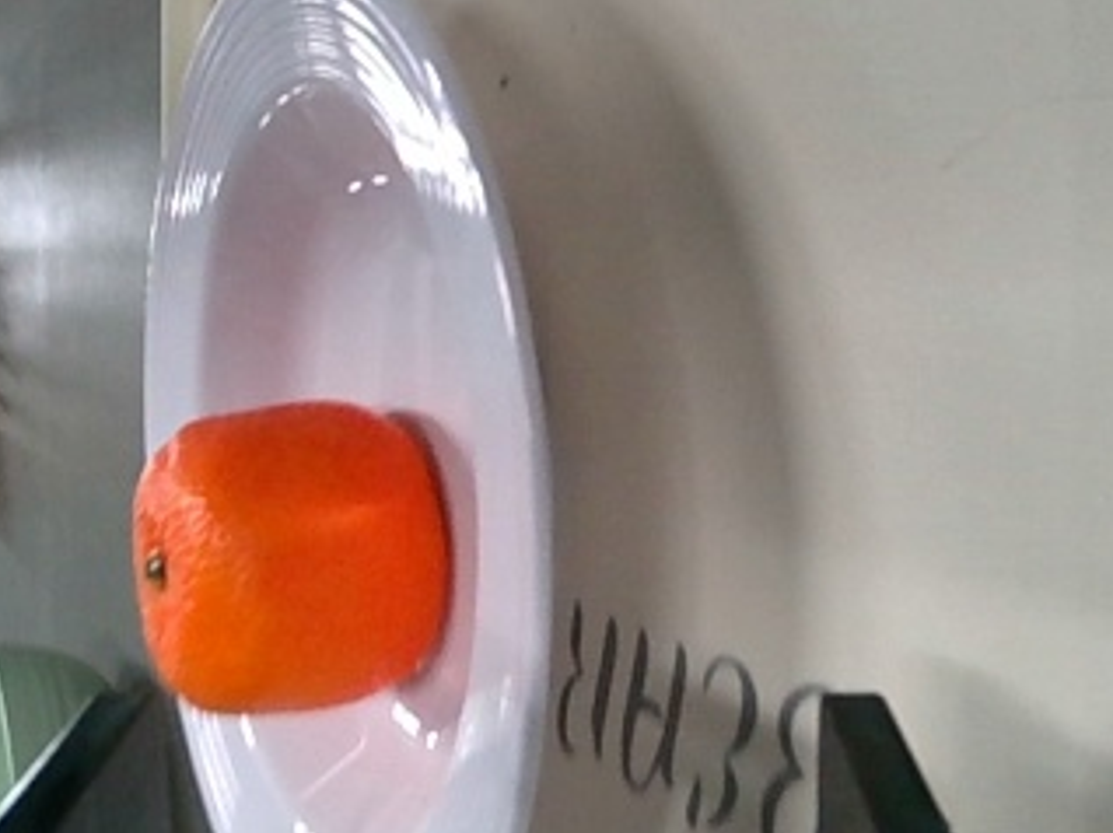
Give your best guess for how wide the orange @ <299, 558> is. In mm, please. 65 millimeters.
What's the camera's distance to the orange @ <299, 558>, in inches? 10.5 inches.
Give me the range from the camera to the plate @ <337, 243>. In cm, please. 33.2 centimeters.
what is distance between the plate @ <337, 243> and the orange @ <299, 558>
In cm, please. 9.1 centimeters.
